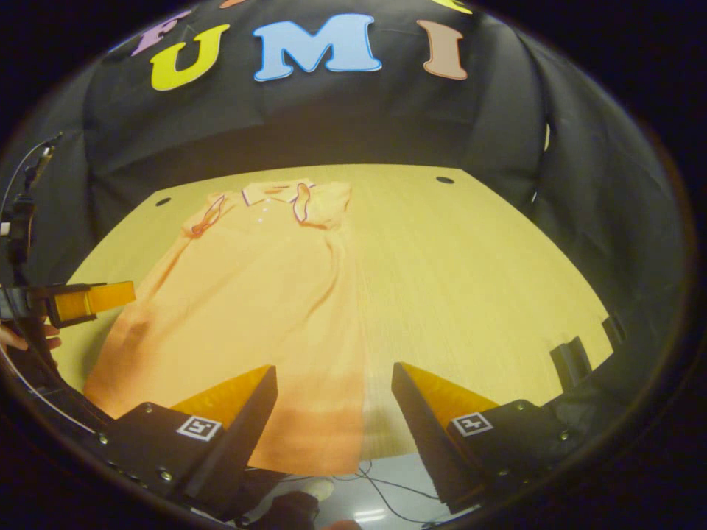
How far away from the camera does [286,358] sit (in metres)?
0.200

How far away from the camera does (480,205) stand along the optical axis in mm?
476

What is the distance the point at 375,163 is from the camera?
2.224ft

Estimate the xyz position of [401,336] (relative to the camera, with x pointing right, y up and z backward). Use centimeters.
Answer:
(5.0, -8.1, -22.7)

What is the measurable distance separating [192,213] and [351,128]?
50.2cm

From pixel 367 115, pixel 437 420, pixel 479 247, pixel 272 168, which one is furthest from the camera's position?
pixel 272 168

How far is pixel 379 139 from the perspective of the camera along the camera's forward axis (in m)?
0.615

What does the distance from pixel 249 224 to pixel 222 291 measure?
17.1cm

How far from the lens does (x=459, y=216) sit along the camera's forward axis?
1.406 feet

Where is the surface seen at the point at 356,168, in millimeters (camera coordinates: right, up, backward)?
(15, 317, -635)

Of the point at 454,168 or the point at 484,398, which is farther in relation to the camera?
the point at 454,168

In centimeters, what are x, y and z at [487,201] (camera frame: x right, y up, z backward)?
(33.3, 17.9, -49.7)

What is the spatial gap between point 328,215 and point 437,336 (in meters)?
0.291

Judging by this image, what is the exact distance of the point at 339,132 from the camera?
23.03 inches

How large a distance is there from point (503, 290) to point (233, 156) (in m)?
0.770

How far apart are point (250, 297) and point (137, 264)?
0.276m

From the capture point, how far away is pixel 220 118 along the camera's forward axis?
478mm

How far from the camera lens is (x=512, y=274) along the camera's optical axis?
300 mm

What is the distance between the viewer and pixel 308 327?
22.9 centimetres

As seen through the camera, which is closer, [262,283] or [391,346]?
[391,346]

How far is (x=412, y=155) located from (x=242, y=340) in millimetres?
734

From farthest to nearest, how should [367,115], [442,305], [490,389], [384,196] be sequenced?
[367,115], [384,196], [442,305], [490,389]

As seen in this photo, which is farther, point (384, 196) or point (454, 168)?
point (454, 168)
